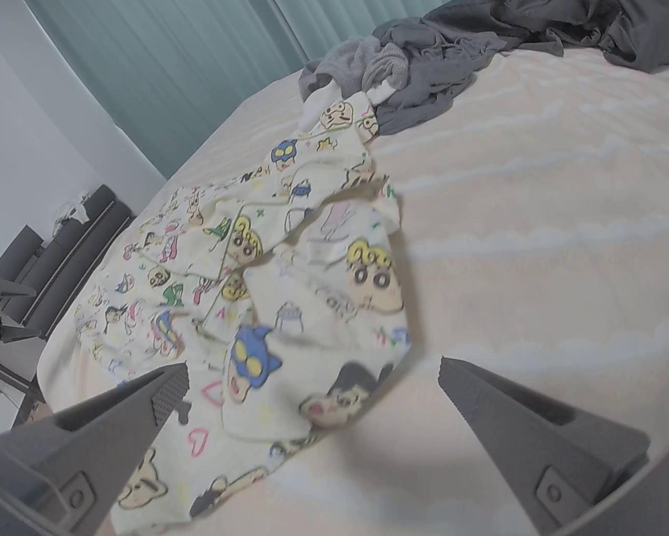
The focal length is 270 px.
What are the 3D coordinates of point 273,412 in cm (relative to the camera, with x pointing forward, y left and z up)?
(13.0, 3.0, -7.6)

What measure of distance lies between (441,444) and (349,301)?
0.277ft

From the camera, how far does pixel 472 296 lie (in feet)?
0.488

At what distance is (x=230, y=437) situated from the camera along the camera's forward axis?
5.83 inches

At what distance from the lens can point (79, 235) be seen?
4.557 feet

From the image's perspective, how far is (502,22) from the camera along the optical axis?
279 mm

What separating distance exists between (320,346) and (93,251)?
7.193 feet

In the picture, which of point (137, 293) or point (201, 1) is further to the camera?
point (201, 1)

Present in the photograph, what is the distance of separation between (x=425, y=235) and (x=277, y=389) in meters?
0.140

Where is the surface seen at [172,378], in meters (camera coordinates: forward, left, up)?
(0.076, 0.052, -0.038)

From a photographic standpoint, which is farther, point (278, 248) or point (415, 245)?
point (278, 248)

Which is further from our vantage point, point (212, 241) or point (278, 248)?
point (212, 241)

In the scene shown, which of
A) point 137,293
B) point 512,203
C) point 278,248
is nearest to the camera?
point 512,203

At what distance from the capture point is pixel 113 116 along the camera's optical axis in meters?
1.498

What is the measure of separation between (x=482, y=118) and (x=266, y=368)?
306 mm

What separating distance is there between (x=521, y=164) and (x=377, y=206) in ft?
0.411

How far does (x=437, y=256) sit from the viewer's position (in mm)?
176

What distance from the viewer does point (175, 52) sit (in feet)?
3.775

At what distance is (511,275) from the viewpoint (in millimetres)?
143

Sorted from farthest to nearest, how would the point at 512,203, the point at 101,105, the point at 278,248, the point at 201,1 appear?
the point at 101,105 → the point at 201,1 → the point at 278,248 → the point at 512,203

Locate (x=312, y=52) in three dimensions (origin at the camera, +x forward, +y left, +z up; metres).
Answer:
(1.147, 0.095, 1.137)

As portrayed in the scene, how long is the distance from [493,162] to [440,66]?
0.563 feet

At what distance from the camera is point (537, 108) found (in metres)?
0.209
